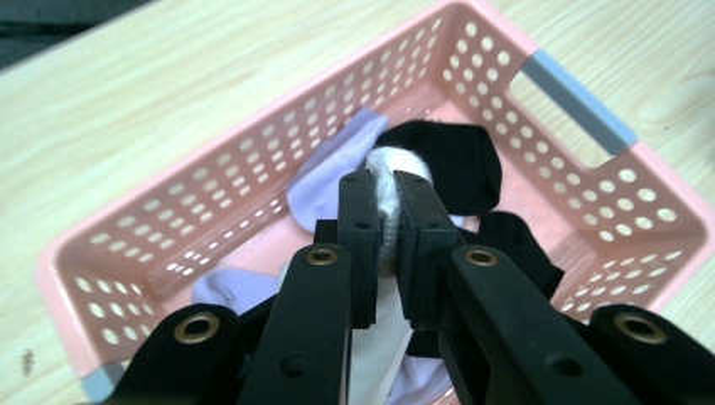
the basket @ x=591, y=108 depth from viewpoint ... 0.214 metres
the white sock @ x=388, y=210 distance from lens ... 0.100 metres
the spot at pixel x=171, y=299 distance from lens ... 0.245 metres
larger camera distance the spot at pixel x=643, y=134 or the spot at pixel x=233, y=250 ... the spot at pixel x=643, y=134
